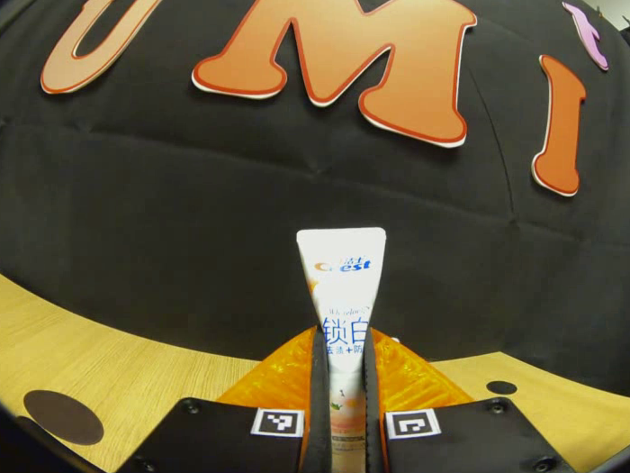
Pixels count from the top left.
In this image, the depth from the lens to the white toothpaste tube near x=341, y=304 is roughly 12.2 centimetres.
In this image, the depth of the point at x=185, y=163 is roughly 31.7 centimetres.
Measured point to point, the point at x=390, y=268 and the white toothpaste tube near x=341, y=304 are 27.7 centimetres apart.
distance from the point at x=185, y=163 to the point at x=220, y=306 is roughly 21.1 centimetres
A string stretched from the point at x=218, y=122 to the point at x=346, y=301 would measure 29.9 centimetres.
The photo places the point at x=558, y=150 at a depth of 38.4 centimetres.
